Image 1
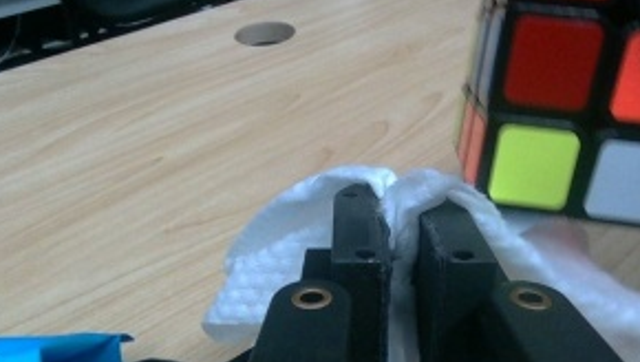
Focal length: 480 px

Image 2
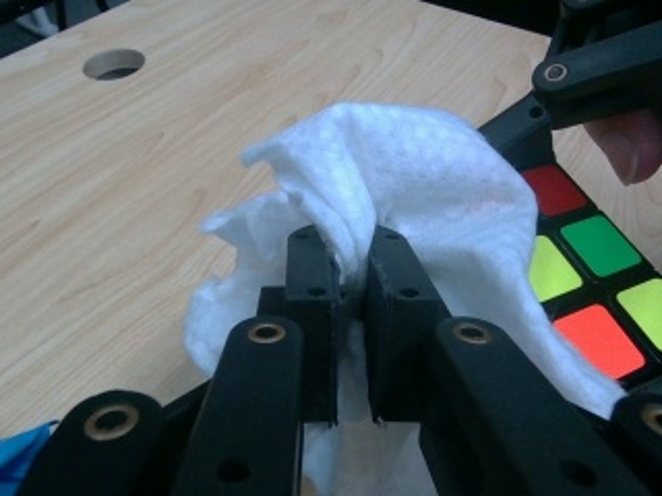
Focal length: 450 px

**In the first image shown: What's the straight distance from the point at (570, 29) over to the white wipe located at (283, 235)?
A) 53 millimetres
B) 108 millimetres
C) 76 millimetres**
C) 76 millimetres

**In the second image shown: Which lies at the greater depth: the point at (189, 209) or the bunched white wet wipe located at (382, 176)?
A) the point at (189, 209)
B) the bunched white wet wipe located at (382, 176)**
A) the point at (189, 209)

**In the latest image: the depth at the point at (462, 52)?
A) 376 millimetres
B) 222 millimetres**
A) 376 millimetres

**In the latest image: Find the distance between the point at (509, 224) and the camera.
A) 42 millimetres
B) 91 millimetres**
B) 91 millimetres

